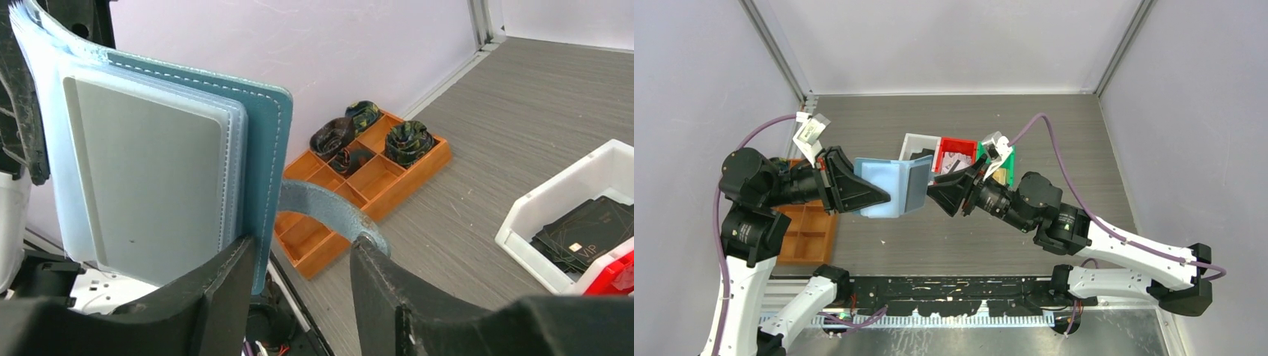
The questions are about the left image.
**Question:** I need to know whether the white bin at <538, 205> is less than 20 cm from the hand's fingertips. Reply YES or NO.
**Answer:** NO.

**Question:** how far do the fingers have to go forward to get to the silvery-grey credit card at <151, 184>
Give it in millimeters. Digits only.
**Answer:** 9

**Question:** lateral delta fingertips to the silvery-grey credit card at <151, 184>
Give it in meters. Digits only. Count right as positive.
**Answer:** -0.056

